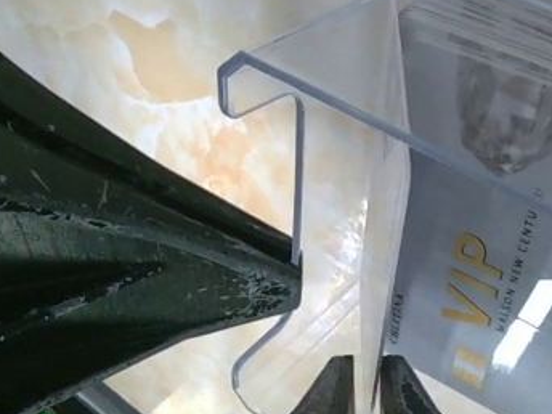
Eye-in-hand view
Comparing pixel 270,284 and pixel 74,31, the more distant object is pixel 74,31.
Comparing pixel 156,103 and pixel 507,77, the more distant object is pixel 156,103.
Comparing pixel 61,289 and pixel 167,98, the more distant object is pixel 167,98.
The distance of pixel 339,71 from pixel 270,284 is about 59 millimetres.
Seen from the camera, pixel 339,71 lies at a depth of 113 millimetres.
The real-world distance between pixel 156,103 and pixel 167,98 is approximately 7 millimetres.
